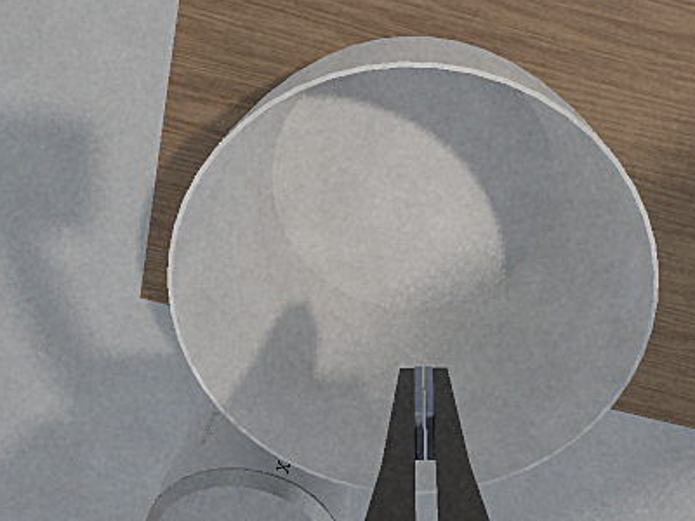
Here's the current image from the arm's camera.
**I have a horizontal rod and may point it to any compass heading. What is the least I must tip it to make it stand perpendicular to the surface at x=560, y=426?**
approximately 1 deg

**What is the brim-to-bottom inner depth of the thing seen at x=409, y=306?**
approximately 10.5 centimetres

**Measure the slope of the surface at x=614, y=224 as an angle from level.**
approximately 86 deg

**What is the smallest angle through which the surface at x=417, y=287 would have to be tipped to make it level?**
approximately 0 deg

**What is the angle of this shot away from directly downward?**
approximately 27 deg

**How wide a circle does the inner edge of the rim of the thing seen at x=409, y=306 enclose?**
approximately 14.7 centimetres

